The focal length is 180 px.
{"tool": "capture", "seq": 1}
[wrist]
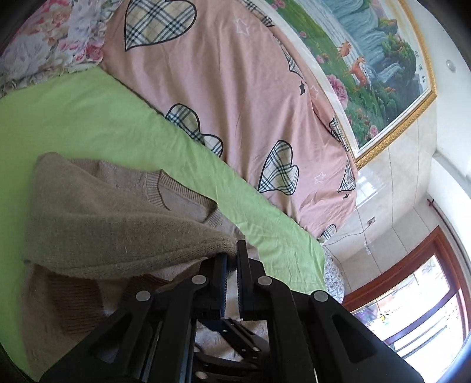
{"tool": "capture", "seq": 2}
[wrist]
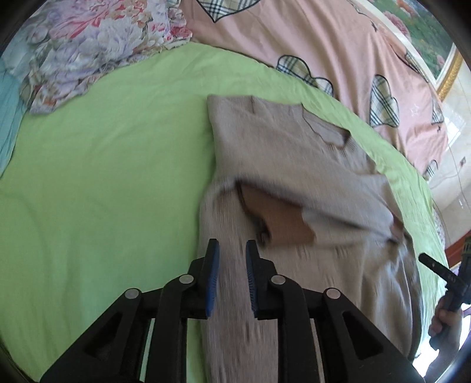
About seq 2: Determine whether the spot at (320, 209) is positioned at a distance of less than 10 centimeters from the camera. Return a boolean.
false
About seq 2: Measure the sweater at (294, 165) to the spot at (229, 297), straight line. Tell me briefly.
Approximately 17.1 centimeters.
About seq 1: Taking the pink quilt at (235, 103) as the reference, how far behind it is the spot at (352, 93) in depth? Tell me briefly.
Looks like 18.3 centimeters.
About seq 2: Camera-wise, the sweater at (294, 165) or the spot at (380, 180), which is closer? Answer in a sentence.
It's the sweater at (294, 165).
